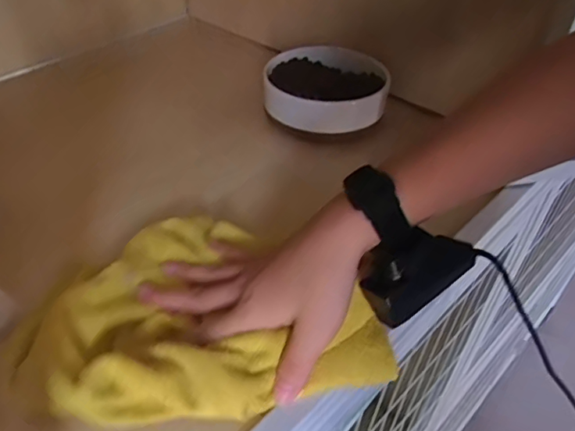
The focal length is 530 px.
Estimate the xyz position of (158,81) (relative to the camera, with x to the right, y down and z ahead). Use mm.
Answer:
(-226, -234, 905)

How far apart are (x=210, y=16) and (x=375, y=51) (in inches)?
13.78

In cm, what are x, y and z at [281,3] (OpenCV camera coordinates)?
(-0.9, -30.4, 75.9)

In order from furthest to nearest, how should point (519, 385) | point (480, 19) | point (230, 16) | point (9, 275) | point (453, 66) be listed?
1. point (519, 385)
2. point (230, 16)
3. point (453, 66)
4. point (480, 19)
5. point (9, 275)

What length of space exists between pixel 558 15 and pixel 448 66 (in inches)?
6.15

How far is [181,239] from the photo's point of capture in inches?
16.63

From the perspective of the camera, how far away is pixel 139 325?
361 mm

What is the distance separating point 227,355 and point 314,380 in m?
0.06

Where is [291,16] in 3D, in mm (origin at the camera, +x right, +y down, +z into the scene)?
(5, -287, 765)

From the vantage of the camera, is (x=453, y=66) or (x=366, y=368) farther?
(x=453, y=66)

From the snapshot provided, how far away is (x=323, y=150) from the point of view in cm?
57.1

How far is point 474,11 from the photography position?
52.2cm

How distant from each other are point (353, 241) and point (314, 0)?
0.48 m

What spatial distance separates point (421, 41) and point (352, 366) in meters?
0.43

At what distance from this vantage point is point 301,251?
1.110 ft

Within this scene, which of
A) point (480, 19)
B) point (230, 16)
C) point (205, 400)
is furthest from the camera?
point (230, 16)

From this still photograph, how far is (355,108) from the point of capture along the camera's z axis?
56.0cm

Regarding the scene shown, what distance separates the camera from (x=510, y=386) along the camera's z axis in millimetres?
1383

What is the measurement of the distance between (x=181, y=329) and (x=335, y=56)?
1.313 ft

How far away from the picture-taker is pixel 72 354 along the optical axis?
1.061 ft

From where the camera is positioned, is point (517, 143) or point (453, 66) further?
point (453, 66)

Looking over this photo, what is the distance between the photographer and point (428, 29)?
60.0cm

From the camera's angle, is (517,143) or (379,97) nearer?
(517,143)
